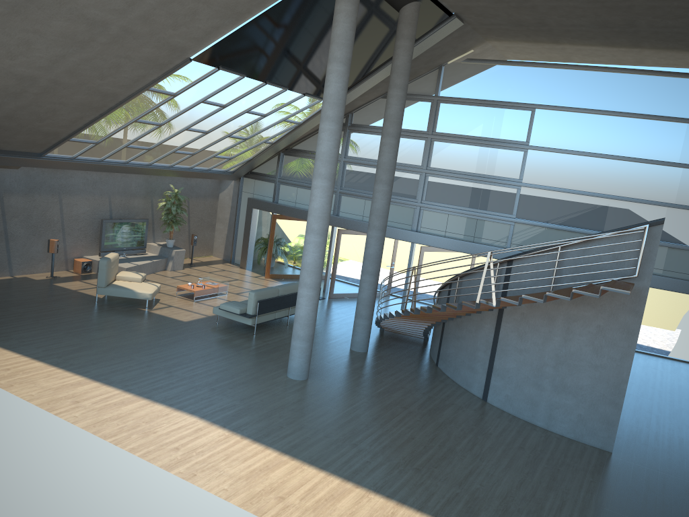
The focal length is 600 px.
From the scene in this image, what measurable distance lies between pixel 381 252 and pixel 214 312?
12.6 ft

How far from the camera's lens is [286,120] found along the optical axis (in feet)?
50.9

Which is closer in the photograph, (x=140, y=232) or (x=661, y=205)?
(x=661, y=205)

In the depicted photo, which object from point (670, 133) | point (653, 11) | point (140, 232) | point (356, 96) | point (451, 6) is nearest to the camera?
point (653, 11)

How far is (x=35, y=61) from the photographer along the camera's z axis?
31.2 feet

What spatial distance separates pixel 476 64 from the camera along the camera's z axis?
14.7 metres

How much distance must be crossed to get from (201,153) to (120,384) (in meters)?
8.54

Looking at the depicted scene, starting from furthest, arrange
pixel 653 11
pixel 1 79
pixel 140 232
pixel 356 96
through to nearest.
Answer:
pixel 140 232, pixel 356 96, pixel 653 11, pixel 1 79

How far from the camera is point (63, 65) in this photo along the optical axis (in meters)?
9.89

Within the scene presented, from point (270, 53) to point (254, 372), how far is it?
19.9 feet

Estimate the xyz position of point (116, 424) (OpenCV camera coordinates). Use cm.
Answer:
(-300, 218, 784)

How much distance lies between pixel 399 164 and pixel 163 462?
10726 millimetres

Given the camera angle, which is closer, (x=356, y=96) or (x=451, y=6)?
(x=451, y=6)

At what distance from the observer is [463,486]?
7513 millimetres

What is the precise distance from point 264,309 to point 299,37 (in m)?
5.48

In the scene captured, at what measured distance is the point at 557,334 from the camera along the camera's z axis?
9.50m

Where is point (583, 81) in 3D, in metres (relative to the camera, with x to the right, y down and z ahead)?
(5.51, -4.08, 13.77)

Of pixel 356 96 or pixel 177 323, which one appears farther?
pixel 356 96

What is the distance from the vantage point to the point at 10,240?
46.4ft

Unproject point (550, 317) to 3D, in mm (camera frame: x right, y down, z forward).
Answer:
(3299, 945, 9576)

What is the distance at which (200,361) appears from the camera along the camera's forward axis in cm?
1053

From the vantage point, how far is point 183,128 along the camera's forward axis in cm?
1405

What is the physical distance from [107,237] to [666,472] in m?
13.8
